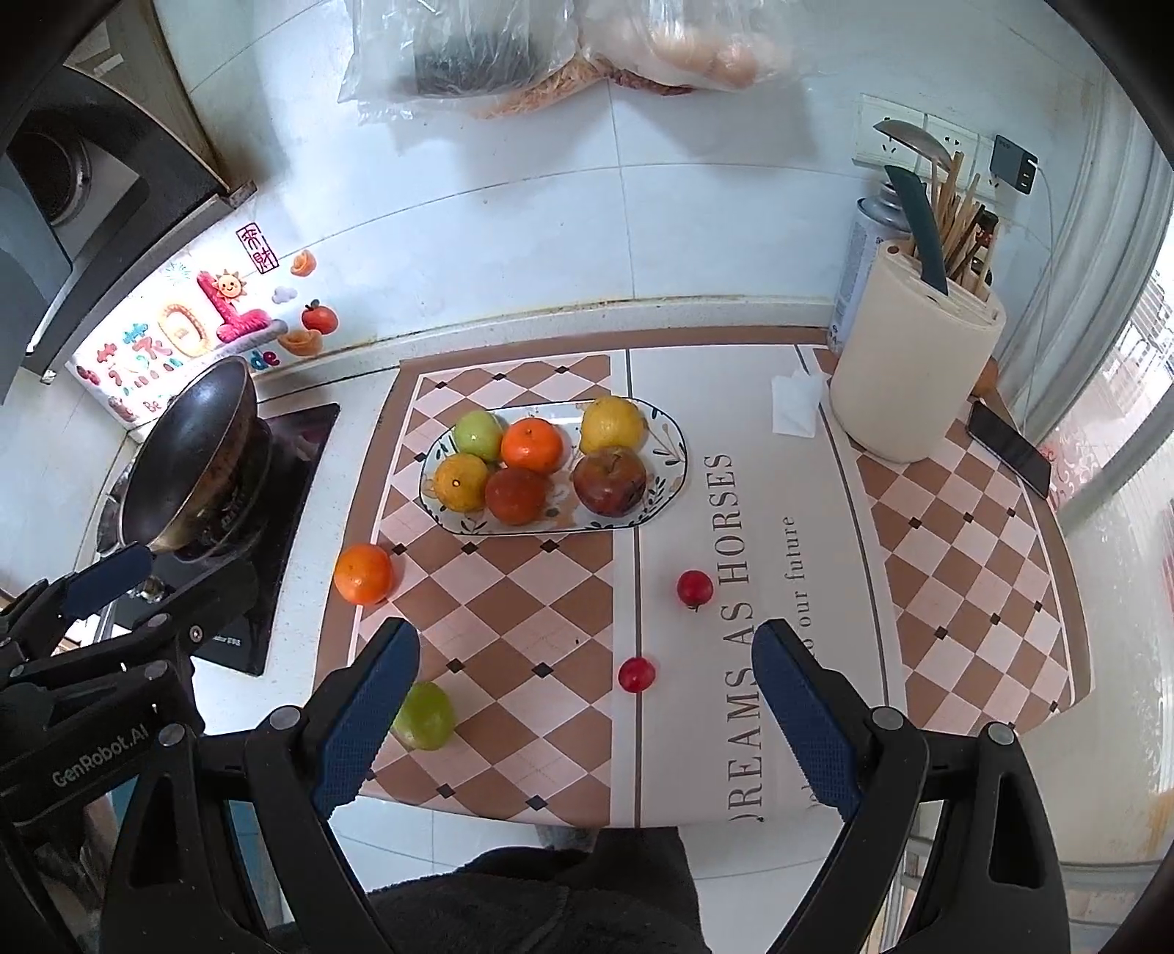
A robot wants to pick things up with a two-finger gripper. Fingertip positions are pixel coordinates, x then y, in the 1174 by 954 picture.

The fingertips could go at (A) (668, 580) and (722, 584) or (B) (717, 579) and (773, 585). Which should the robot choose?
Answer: A

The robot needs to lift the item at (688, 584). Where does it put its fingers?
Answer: [[666, 586], [722, 600]]

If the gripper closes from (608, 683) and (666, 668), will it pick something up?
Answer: Yes

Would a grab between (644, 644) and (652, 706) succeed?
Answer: Yes

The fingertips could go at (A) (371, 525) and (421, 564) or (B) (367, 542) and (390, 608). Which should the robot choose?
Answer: B

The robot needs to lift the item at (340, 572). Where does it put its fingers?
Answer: [[349, 613], [390, 545]]

